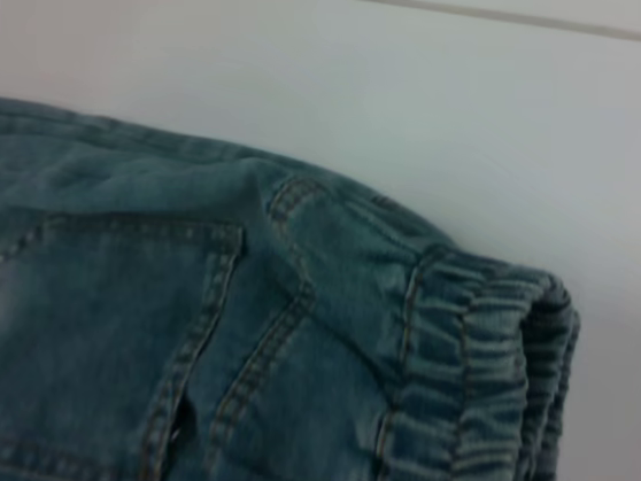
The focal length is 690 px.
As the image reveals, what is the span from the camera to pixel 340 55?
1.166ft

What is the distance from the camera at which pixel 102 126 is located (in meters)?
0.369

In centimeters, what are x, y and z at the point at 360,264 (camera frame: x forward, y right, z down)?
(27.4, 1.6, 1.0)

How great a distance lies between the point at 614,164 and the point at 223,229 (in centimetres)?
17.1

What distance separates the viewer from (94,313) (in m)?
0.302

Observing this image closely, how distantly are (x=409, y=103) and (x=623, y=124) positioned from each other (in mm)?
96

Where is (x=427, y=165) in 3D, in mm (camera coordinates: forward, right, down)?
(316, 49, -34)

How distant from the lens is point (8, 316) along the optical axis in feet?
1.006

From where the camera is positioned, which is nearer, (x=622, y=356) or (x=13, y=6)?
(x=622, y=356)

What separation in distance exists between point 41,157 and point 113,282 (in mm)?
87

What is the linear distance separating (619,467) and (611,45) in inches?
7.41

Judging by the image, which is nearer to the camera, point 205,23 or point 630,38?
point 630,38

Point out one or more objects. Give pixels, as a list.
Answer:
- waistband (480, 374)

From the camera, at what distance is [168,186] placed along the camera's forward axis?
1.040 feet

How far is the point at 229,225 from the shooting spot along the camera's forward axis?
1.015ft

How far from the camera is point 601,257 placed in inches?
11.01

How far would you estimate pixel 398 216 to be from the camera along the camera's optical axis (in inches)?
11.67

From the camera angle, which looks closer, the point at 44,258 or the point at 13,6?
the point at 44,258
